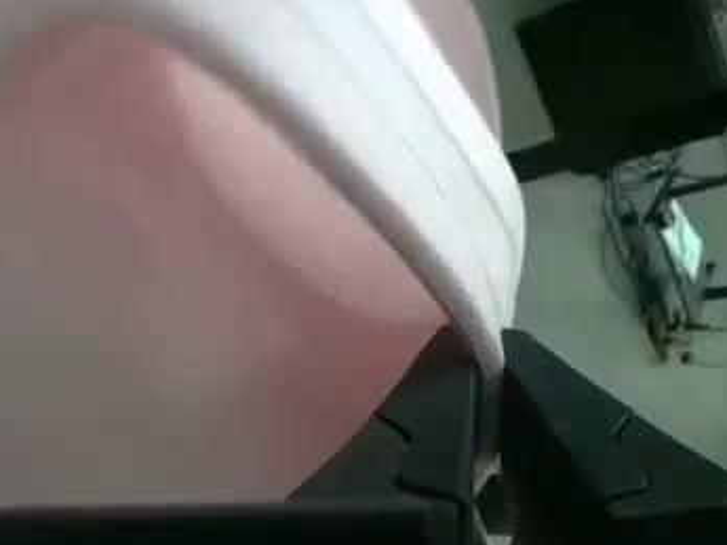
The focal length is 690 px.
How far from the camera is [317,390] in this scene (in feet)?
0.448

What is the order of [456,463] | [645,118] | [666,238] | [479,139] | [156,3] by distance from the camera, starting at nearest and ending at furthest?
[456,463] → [156,3] → [479,139] → [645,118] → [666,238]

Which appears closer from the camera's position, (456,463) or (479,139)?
(456,463)

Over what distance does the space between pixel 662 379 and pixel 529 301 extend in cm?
96.3

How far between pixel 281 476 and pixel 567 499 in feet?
0.257

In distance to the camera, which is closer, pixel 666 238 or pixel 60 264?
pixel 60 264

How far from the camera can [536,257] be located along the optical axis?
86.38 inches

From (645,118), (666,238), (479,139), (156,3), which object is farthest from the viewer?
(666,238)

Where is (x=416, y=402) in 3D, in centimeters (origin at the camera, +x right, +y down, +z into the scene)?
(0.6, 1.5, 7.9)

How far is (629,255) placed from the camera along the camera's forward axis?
2684mm

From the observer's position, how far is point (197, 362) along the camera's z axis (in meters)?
0.140

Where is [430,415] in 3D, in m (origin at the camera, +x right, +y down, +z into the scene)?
(0.008, 0.016, 0.075)

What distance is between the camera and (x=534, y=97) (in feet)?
7.698

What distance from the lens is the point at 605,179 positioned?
2.641 m

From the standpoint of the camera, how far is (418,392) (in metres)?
0.082

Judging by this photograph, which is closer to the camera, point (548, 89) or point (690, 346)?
point (548, 89)

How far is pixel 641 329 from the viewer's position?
2644mm

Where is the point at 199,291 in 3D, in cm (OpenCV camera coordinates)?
(-3.2, 0.4, 14.1)

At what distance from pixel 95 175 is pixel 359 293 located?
55mm

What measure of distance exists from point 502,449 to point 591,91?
2.377 m

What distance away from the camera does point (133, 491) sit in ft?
0.439

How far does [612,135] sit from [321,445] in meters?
2.362
